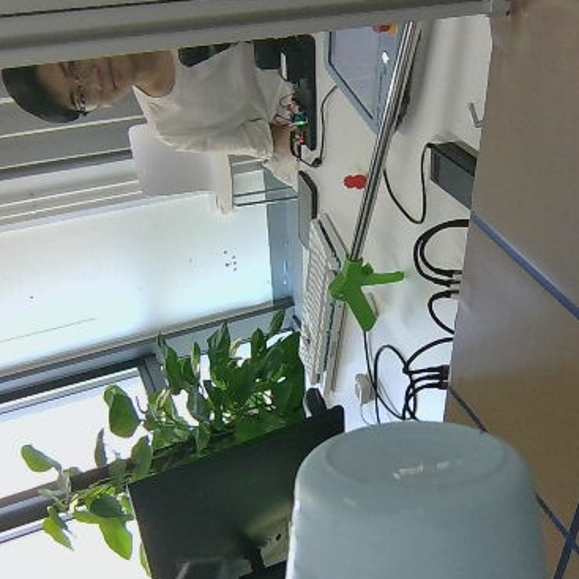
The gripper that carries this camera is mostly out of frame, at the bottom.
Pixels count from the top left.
Query: The pale blue cup at <406, 562>: lateral and vertical shift needed to align the TCP?
Result: Left by 0.9 cm, up by 0.8 cm
